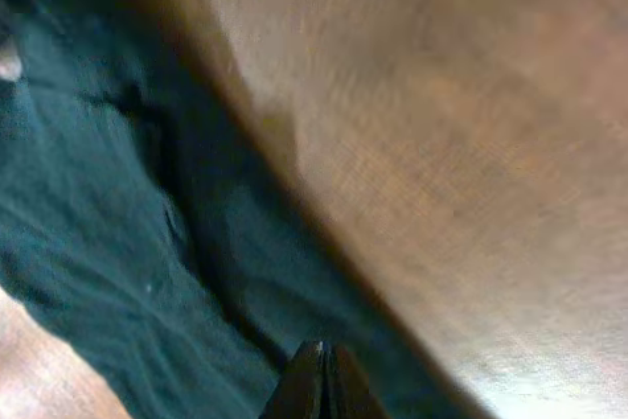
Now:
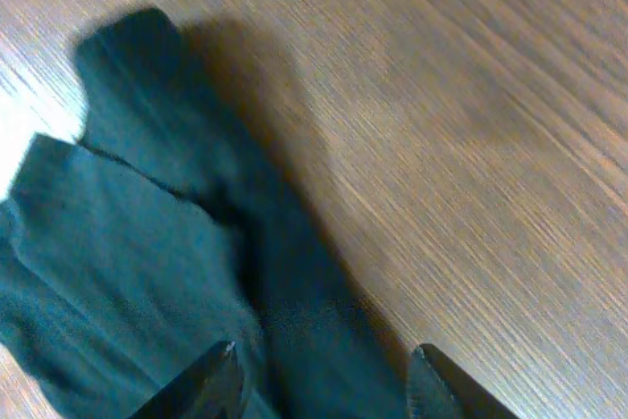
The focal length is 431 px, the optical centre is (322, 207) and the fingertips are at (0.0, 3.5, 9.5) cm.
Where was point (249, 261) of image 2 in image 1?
[164, 153]
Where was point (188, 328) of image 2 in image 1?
[128, 227]
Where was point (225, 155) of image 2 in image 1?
[131, 58]
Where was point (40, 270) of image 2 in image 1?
[2, 199]
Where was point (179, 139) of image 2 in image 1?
[88, 50]
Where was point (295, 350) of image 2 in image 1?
[217, 229]
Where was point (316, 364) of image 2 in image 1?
[236, 238]
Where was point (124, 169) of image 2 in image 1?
[54, 93]
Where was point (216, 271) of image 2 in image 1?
[139, 169]
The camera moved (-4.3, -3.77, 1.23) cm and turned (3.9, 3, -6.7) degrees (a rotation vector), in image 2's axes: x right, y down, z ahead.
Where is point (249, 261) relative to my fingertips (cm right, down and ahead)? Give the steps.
Match in image 1: (164, 153)
Lens distortion: small
Corrected for the turn = (164, 153) rotated by (-3.9, -3, 6.7) degrees = (145, 162)
Disparity in x = 145 - 249 = -104 px
Pixels from centre = 145 - 322 = -177 px
Depth = (focal length * move right - pixels from centre * move ahead) / disparity = (431 * (-4.3) - (-177) * 1.23) / (-104) = (-1853.3 - (-217.71)) / (-104) = -1635.59 / (-104) = 15.7 cm
Right of the camera = (x - centre x) * depth / focal length = (249 - 322) * 15.7 / 431 = -2.7 cm
Down from the camera = (y - centre y) * depth / focal length = (261 - 207) * 15.7 / 431 = 2.0 cm
Offset = (right, down, depth) - fingertips = (-2.7, 2.0, 15.7) - (0.0, 3.5, 9.5) = (-2.7, -1.5, 6.2) cm
Is that point where the fingertips would close? no
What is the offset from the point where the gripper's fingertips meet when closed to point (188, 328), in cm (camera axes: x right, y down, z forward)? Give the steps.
Match in image 1: (128, 227)
Lens distortion: small
Corrected for the turn = (128, 227) rotated by (-3.9, -3, 6.7) degrees = (97, 233)
Disparity in y = 233 - 328 = -95 px
Pixels from centre = 233 - 207 = 26 px
Depth = (focal length * move down - pixels from centre * move ahead) / disparity = (431 * (-3.77) - 26 * 1.23) / (-95) = (-1624.87 - 31.98) / (-95) = -1656.85 / (-95) = 17.4 cm
Right of the camera = (x - centre x) * depth / focal length = (188 - 322) * 17.4 / 431 = -5.4 cm
Down from the camera = (y - centre y) * depth / focal length = (328 - 207) * 17.4 / 431 = 4.9 cm
Offset = (right, down, depth) - fingertips = (-5.4, 4.9, 17.4) - (0.0, 3.5, 9.5) = (-5.4, 1.4, 7.9) cm
Is that point where the fingertips would close? no
